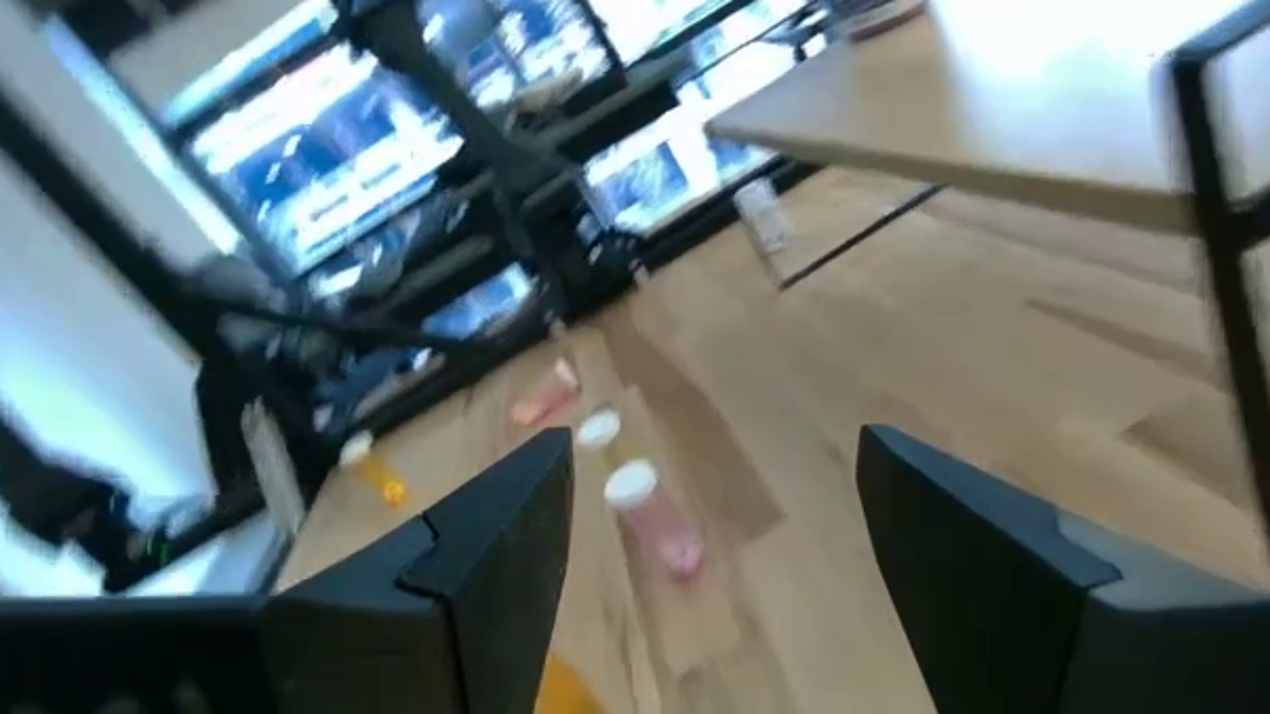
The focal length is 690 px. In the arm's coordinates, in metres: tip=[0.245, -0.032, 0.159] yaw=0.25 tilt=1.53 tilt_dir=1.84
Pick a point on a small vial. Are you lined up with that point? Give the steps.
Small vial: pixel (637, 496)
Spot straight below the gripper: below the image
Error right in the image ≈ -0.086 m
Error up in the image ≈ 0.173 m
Image right, in the arm's axes = (cos(yaw), sin(yaw)) = (cos(0.25), sin(0.25)) = (0.969, 0.247)
Image up, in the arm's axes = (-sin(yaw), cos(yaw)) = (-0.247, 0.969)
Move = error right × image right + error up × image up = -0.086 × (0.969, 0.247) + 0.173 × (-0.247, 0.969) = (-0.126, 0.146) m
Target = tip + move = (0.245, -0.032) + (-0.126, 0.146) = (0.119, 0.114) m
Distance to move = √((-0.126)² + 0.146²) = 0.193 m
Lined up (within 0.02 m)? 0.193 ≥ 0.02, so no
